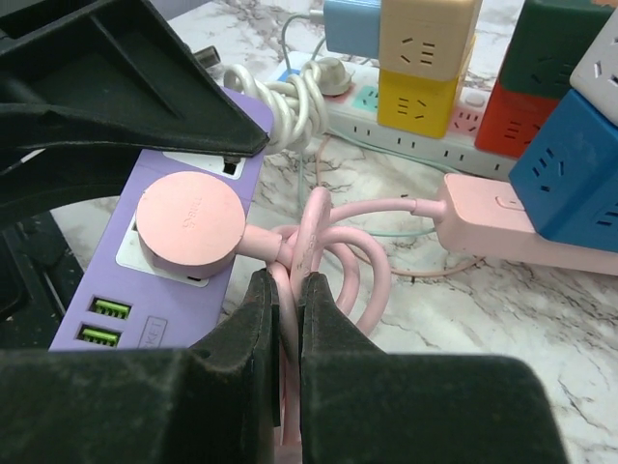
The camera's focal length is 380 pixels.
> Would you need to slide right to line up with the white power strip at pixel 352,110? (Y/N)
Y
> Moving forward 0.1 metres along where it's aimed, does the hand stay short of the white power strip at pixel 352,110? (Y/N)
Y
